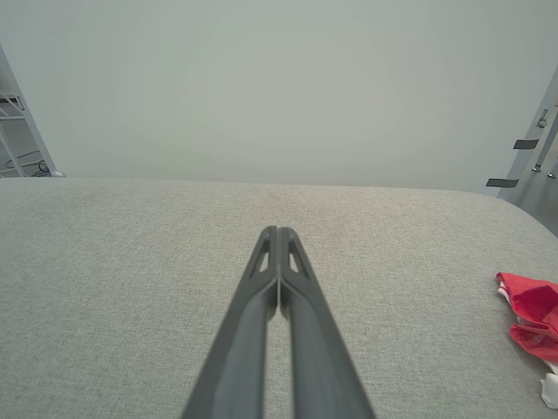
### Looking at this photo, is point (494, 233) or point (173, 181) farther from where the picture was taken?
point (173, 181)

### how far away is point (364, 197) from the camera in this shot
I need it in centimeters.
45.3

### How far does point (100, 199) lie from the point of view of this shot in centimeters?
43.5

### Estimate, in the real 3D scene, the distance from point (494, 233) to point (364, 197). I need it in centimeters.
17.3

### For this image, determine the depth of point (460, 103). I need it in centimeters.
56.1

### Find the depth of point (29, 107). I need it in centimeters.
70.0

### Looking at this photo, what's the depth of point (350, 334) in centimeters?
24.9

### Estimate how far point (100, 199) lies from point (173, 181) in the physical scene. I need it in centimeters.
11.9

